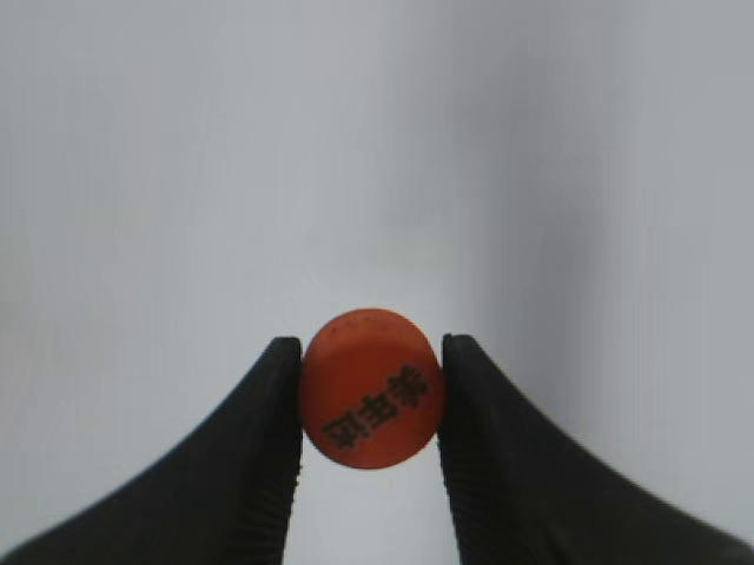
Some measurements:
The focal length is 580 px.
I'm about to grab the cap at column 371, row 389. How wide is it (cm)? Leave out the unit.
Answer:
2.7
